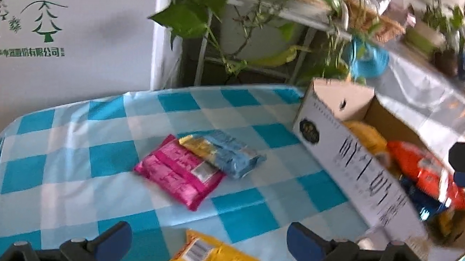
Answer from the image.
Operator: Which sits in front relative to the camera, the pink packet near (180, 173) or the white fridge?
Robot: pink packet
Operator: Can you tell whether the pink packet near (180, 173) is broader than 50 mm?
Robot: Yes.
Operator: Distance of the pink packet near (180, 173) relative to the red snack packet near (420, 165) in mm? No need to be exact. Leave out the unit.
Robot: 251
